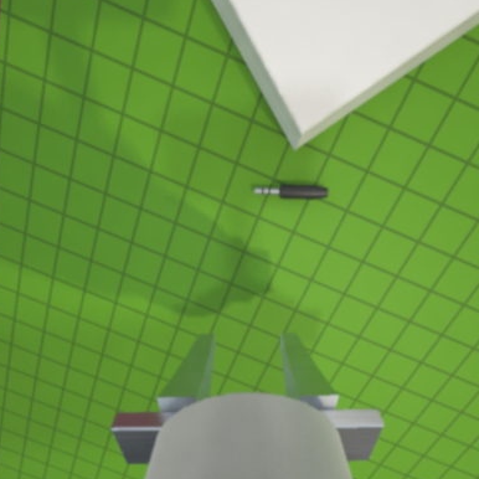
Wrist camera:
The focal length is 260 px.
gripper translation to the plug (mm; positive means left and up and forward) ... -26, 64, 41
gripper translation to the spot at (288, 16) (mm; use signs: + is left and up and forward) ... -15, 127, 24
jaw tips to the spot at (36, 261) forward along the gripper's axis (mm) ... 55
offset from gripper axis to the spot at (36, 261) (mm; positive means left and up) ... 138, 17
